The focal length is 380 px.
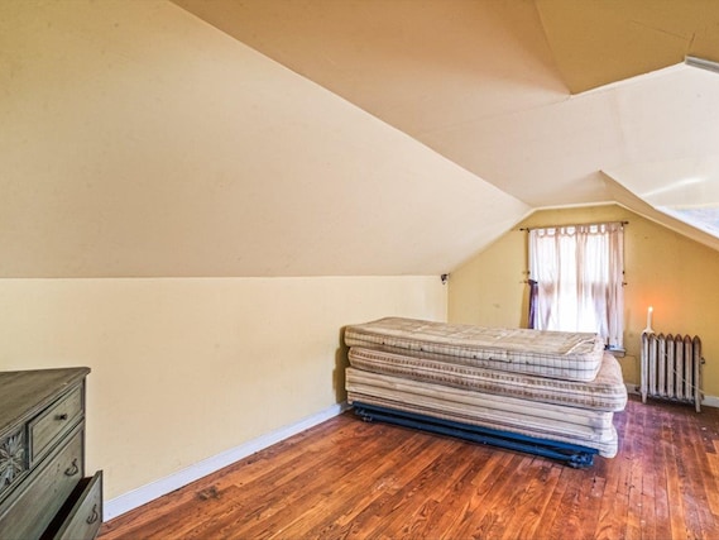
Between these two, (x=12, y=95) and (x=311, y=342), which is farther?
(x=311, y=342)

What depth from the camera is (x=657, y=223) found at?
4267mm

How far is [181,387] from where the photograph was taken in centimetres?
244

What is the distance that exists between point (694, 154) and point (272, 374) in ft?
10.9

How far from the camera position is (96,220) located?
1763 mm

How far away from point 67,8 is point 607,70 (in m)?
1.83

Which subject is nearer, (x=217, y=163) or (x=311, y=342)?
(x=217, y=163)

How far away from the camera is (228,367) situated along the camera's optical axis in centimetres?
272

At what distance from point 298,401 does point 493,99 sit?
2.73 metres

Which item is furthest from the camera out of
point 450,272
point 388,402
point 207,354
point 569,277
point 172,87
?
point 450,272

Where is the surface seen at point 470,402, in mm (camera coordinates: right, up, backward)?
(890, -1062, -3011)

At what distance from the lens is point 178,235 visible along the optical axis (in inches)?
82.7

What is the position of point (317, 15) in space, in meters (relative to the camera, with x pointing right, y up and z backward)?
(-0.14, 0.84, -1.25)

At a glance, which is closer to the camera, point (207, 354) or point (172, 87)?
point (172, 87)

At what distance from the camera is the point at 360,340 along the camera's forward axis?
3556mm

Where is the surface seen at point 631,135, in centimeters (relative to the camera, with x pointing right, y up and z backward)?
(159, 78, -219)

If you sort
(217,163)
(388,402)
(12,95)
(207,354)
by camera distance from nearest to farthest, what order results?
1. (12,95)
2. (217,163)
3. (207,354)
4. (388,402)

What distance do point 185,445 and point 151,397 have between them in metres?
0.43

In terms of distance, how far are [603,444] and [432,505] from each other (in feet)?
4.19

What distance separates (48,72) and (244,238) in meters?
1.31

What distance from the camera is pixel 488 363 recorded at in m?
2.98

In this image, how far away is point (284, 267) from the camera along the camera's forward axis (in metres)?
3.00

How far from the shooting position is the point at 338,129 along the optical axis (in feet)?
6.75
